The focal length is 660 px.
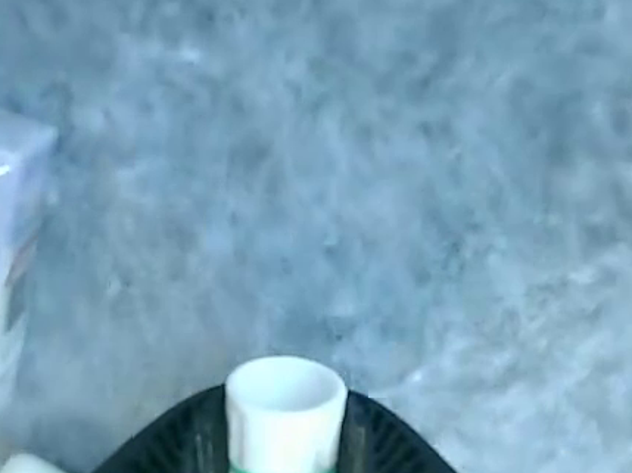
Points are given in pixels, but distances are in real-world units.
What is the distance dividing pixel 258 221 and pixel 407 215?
26 mm

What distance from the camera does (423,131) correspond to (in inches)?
4.22

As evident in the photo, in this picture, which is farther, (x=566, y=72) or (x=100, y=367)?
(x=100, y=367)

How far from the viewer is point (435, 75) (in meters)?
0.10

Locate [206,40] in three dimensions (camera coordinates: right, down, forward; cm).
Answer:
(-1.7, -3.0, 10.3)

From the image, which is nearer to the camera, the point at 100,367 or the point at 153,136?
the point at 153,136

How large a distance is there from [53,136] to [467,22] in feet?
0.22

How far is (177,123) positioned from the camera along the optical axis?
0.11 m

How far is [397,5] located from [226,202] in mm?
42

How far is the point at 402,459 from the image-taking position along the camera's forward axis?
0.10 m

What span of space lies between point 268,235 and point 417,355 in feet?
0.12

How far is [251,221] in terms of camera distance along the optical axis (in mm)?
116

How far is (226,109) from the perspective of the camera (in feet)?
0.35

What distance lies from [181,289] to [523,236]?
62mm

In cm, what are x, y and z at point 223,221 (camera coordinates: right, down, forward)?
(-1.6, -0.3, 11.6)

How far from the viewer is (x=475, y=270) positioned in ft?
0.38

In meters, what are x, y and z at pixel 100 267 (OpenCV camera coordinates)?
(-0.040, 0.006, 0.122)

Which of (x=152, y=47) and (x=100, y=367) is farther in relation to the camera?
(x=100, y=367)

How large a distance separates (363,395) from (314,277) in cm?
2.5

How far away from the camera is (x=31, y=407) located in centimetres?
13.7

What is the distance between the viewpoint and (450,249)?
115mm
